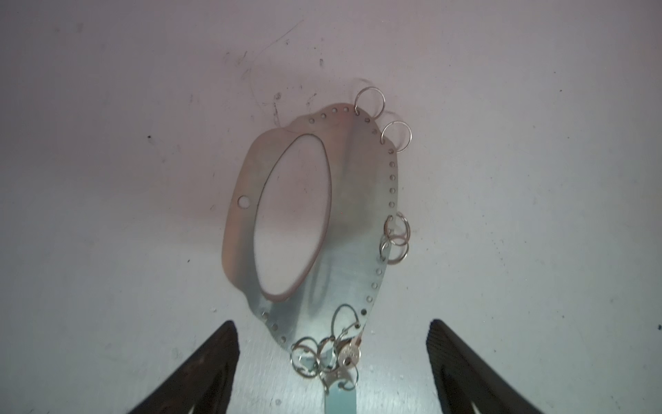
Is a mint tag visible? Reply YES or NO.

YES

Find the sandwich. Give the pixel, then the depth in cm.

No sandwich in view

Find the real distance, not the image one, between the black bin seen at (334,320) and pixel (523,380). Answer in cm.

Can't see any black bin

